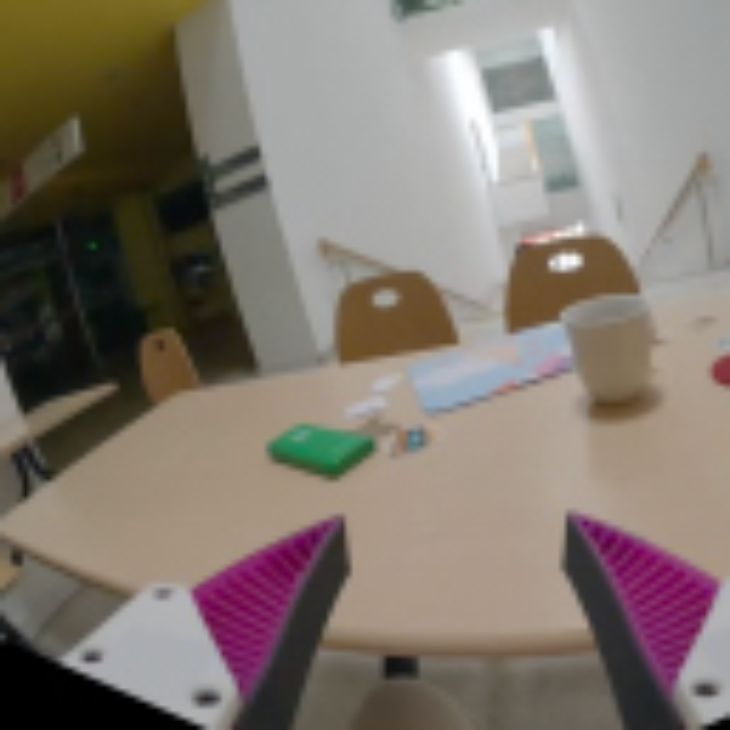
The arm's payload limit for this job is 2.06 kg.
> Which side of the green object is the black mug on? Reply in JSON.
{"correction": "the mug is white, not black", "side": "right"}
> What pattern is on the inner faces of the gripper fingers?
Ridged stripes
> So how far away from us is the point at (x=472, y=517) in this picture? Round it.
38 cm.
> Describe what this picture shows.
A gripper with two fingers faces a light wooden table holding various small items, with brown chairs behind it and a white-walled space beyond.
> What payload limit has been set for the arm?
2.06 kg
